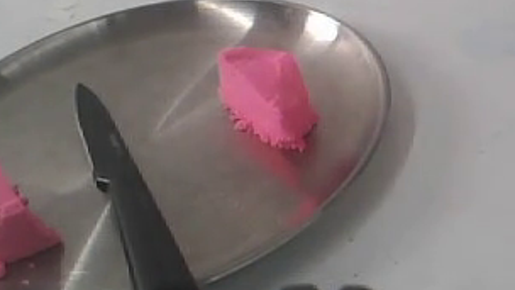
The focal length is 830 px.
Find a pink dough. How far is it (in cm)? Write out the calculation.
Location: (263, 87)
Edge pixels: (268, 50), (268, 143)
Apparent span = 143 − 50 = 93 px
Actual span ≈ 5.0 cm
Distance = focal length × actual span / apparent span = 830 × 5.0 / 93 = 44.6 cm
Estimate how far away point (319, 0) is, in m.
0.550
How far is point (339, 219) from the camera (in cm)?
37.5
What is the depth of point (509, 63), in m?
0.452
